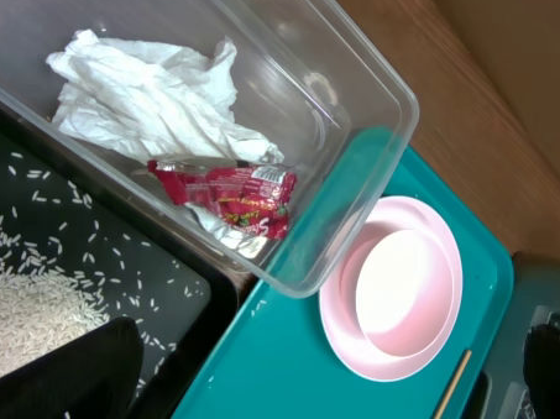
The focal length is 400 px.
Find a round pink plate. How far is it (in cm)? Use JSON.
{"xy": [401, 213], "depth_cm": 42.6}
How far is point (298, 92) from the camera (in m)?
0.378
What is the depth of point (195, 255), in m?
0.323
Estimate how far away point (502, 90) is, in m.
0.539
